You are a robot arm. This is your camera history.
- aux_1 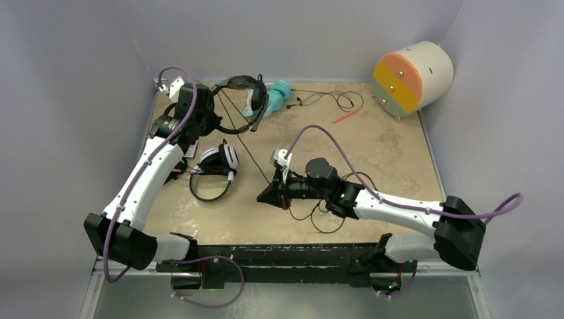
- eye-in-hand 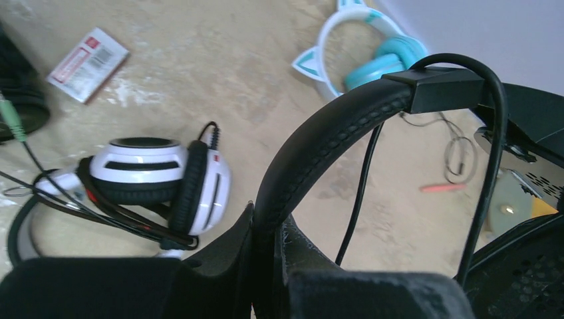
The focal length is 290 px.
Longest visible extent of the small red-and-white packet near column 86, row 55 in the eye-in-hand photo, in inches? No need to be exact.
3 inches.
